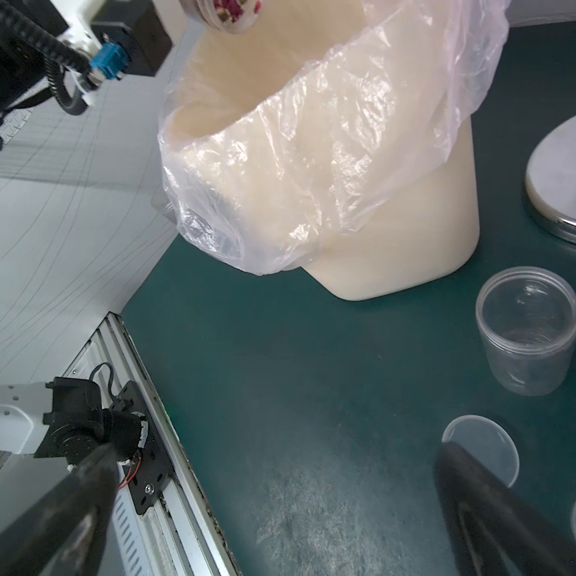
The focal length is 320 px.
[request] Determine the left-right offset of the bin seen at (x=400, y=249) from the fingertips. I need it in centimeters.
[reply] 11.3 cm to the right
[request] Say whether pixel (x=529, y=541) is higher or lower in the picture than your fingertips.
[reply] lower
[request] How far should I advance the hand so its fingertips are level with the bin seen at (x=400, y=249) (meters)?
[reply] 0.215 m
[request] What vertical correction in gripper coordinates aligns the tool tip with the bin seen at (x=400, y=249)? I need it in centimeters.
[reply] 2.1 cm down
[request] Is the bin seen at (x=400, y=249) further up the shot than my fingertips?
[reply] yes
